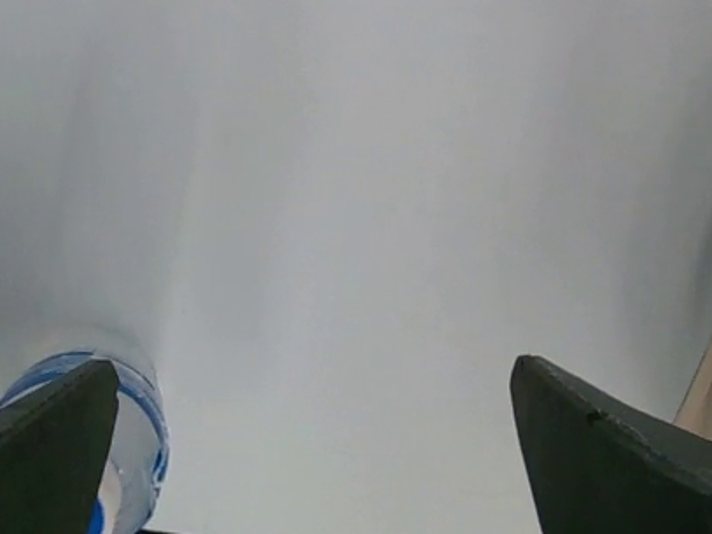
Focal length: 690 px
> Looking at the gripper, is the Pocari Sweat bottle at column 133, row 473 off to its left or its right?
left
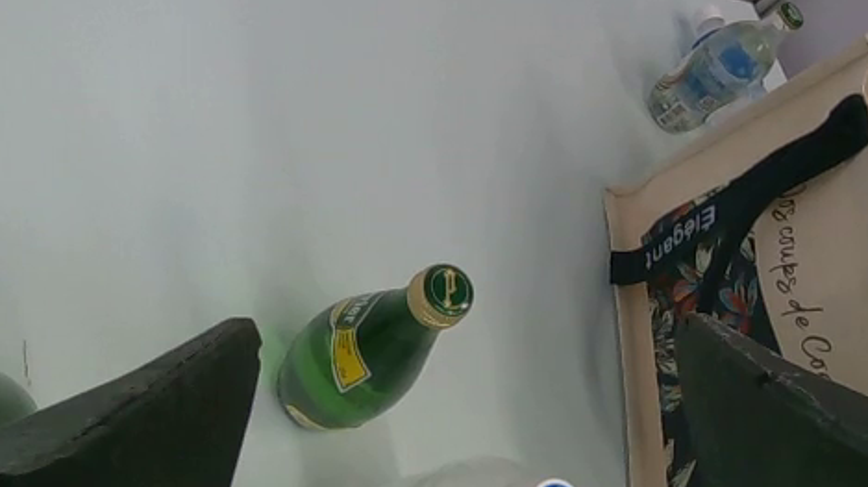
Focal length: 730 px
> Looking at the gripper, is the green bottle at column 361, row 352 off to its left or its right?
left
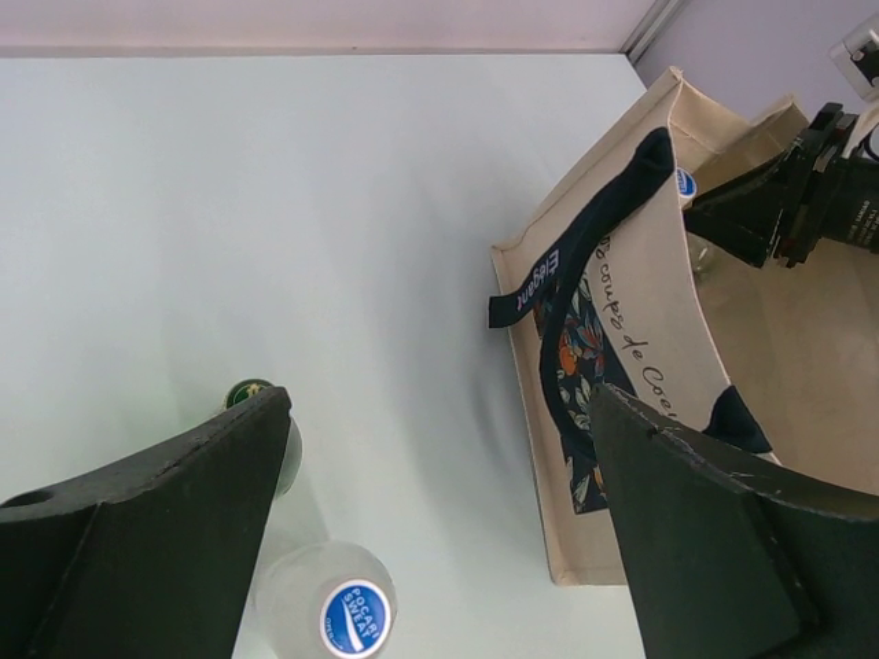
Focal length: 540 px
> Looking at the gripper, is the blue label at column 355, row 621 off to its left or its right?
left
